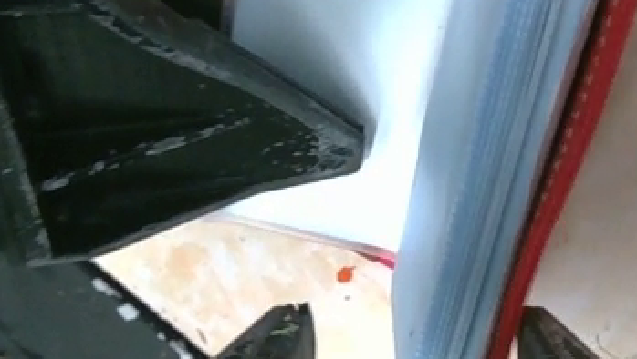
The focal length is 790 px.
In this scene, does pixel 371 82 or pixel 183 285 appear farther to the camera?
pixel 183 285

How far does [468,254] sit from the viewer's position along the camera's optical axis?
137 millimetres

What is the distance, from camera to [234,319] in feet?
0.928

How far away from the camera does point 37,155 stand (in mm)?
173

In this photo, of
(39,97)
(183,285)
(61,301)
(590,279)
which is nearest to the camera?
(39,97)

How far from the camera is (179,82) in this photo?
171 mm

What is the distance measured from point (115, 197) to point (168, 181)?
0.012 m

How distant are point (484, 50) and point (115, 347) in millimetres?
241

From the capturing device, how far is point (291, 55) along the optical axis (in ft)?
0.656

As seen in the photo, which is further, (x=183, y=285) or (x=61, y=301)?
(x=61, y=301)

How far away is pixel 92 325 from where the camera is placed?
0.338 m

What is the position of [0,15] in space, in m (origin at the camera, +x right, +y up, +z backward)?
(-0.056, 0.029, -0.151)

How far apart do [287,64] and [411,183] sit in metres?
0.045

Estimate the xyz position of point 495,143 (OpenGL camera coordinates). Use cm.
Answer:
(3.0, 0.6, -13.0)

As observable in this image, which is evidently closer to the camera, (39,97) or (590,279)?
(39,97)

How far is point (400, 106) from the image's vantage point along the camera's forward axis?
0.203 metres

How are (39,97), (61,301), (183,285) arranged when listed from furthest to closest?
(61,301)
(183,285)
(39,97)

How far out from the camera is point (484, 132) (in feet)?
0.433

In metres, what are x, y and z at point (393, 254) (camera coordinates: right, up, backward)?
(0.022, -0.021, -0.222)

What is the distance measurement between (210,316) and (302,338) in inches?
6.91

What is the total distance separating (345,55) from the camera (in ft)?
0.654

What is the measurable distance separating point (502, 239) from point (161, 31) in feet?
0.258

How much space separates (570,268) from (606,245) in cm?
1.2
